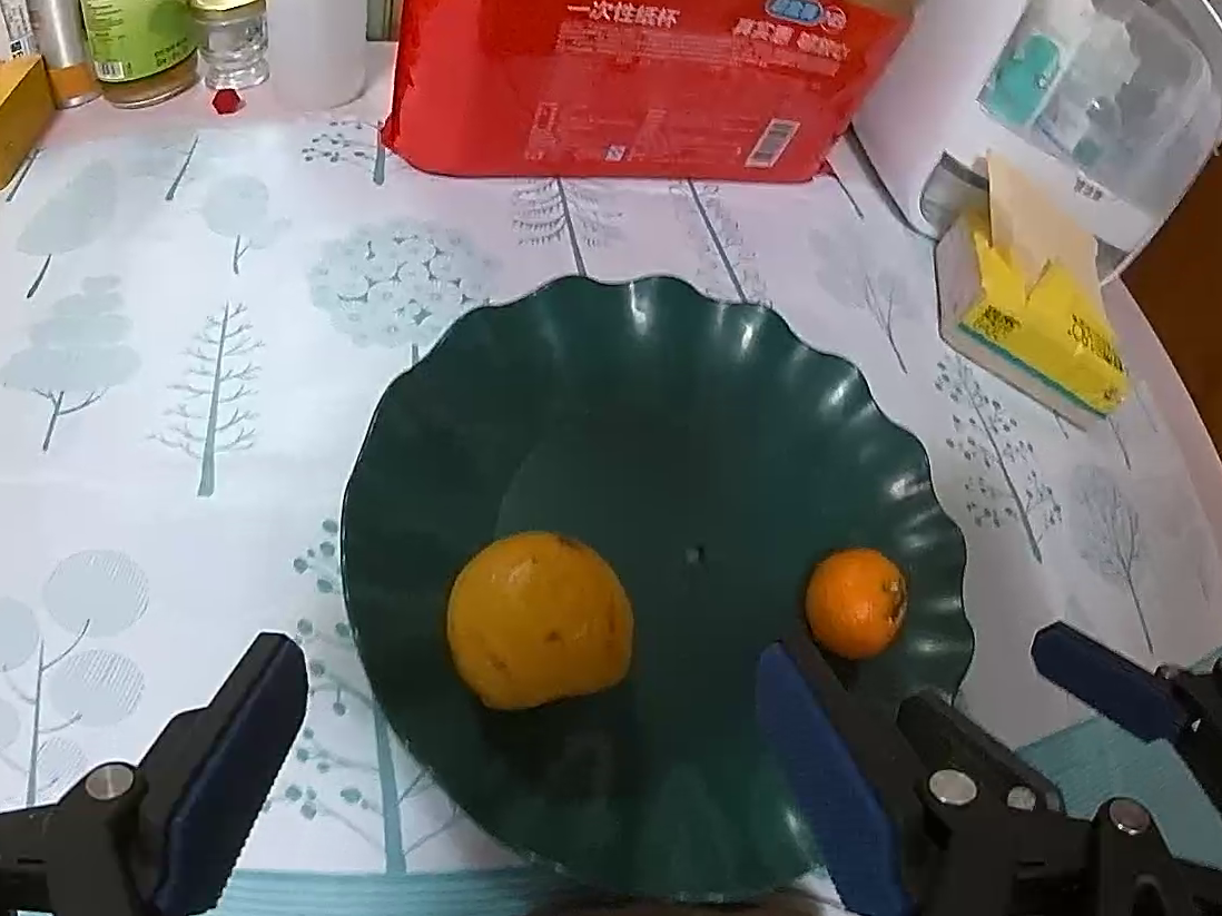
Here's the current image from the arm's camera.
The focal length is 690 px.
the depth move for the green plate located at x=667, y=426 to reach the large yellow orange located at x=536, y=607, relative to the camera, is closer
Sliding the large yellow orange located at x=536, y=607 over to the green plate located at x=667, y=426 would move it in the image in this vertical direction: up.
